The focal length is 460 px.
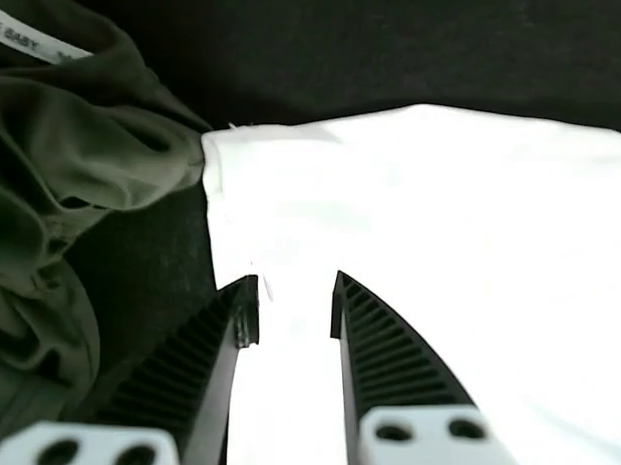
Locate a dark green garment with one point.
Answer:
(67, 173)

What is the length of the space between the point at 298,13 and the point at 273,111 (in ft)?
0.14

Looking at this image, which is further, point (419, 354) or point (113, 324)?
point (113, 324)

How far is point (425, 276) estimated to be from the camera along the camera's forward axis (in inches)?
8.23

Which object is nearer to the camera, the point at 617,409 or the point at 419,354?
the point at 419,354

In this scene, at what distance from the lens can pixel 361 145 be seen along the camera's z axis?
196 mm

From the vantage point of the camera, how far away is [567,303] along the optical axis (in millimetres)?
209

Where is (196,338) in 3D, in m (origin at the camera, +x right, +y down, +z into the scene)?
(-0.026, 0.024, 0.103)

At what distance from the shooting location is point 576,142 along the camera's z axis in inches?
7.62

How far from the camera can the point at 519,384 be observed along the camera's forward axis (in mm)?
217

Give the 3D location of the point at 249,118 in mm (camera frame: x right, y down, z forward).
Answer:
(-27, -50, 198)

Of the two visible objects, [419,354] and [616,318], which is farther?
[616,318]

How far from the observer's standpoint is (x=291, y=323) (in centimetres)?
21.3

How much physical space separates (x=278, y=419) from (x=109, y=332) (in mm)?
95

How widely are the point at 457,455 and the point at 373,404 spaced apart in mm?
17

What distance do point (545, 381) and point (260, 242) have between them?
14.7 centimetres

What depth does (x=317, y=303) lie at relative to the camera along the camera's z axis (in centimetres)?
21.0

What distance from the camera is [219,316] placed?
11.4cm
